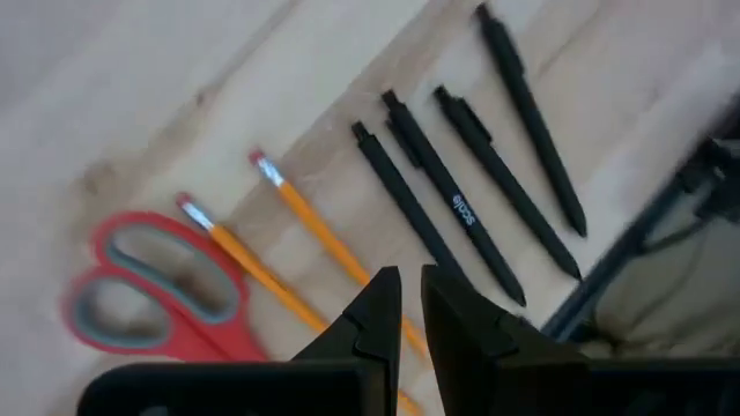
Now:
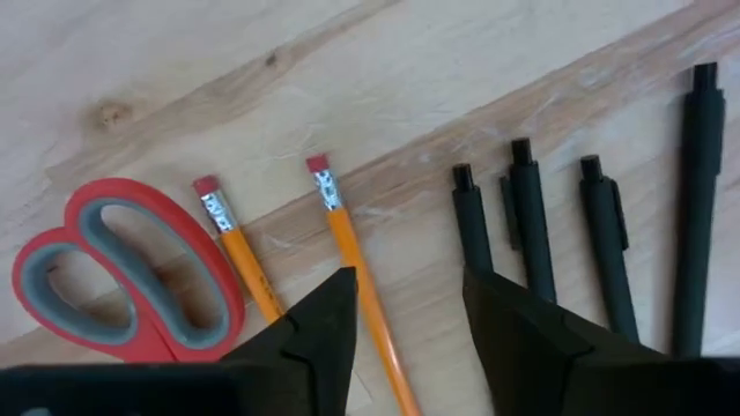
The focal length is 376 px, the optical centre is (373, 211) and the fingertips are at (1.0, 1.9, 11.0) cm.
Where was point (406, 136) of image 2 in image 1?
[311, 118]
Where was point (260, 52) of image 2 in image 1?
[187, 98]
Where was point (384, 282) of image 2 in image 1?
[338, 228]
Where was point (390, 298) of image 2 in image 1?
[347, 238]
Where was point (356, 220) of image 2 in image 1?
[300, 189]
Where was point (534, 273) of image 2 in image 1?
[439, 182]
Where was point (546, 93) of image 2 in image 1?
[392, 56]
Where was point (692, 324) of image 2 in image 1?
[559, 174]
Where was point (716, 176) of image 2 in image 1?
[522, 75]
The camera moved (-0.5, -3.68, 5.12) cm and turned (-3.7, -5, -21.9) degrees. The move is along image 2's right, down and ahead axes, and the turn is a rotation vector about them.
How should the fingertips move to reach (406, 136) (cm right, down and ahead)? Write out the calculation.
Same point in image 1: (311, 118)
Lens distortion: small
Corrected for the turn = (311, 118) rotated by (3.7, 5, 21.9) degrees = (387, 82)
Disparity in y = 82 - 136 = -54 px
Pixels from centre = 82 - 211 = -129 px
Depth = (focal length * move down - pixels from centre * move ahead) / disparity = (376 * (-3.68) - (-129) * 5.12) / (-54) = (-1383.68 - (-660.48)) / (-54) = -723.2 / (-54) = 13.4 cm
Right of the camera = (x - centre x) * depth / focal length = (406 - 373) * 13.4 / 376 = 1.2 cm
Down from the camera = (y - centre y) * depth / focal length = (136 - 211) * 13.4 / 376 = -2.7 cm
Offset = (right, down, depth) - fingertips = (1.2, -2.7, 13.4) - (1.0, 1.9, 11.0) = (0.2, -4.6, 2.4) cm
Is that point where the fingertips would close? no
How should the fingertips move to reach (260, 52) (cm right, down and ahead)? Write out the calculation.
Same point in image 1: (187, 98)
Lens distortion: small
Corrected for the turn = (187, 98) rotated by (3.7, 5, 21.9) degrees = (280, 20)
Disparity in y = 20 - 52 = -32 px
Pixels from centre = 20 - 211 = -191 px
Depth = (focal length * move down - pixels from centre * move ahead) / disparity = (376 * (-3.68) - (-191) * 5.12) / (-32) = (-1383.68 - (-977.92)) / (-32) = -405.76 / (-32) = 12.7 cm
Right of the camera = (x - centre x) * depth / focal length = (260 - 373) * 12.7 / 376 = -3.8 cm
Down from the camera = (y - centre y) * depth / focal length = (52 - 211) * 12.7 / 376 = -5.4 cm
Offset = (right, down, depth) - fingertips = (-3.8, -5.4, 12.7) - (1.0, 1.9, 11.0) = (-4.8, -7.3, 1.7) cm
Is that point where the fingertips would close? no
